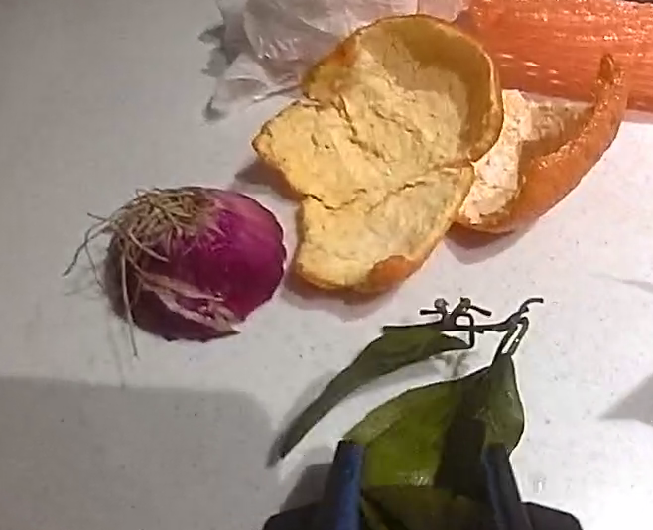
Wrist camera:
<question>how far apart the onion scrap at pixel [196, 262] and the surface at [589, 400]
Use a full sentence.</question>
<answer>The estimated distance from the surface at [589, 400] to the onion scrap at pixel [196, 262] is 9.9 cm.</answer>
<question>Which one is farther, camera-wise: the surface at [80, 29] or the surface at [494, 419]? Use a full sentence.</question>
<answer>In this photo, of the surface at [80, 29] and the surface at [494, 419], the more distant one is the surface at [80, 29].</answer>
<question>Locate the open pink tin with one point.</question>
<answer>No open pink tin in view, so I can't say.</answer>
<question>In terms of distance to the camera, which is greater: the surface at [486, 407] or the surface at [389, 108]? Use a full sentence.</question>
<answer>For the surface at [486, 407] versus the surface at [389, 108], the deeper object is the surface at [389, 108].</answer>
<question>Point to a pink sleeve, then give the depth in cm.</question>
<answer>This image doesn't seem to have a pink sleeve in it.</answer>
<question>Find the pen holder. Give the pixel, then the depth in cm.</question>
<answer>I can't find the pen holder in this picture.</answer>
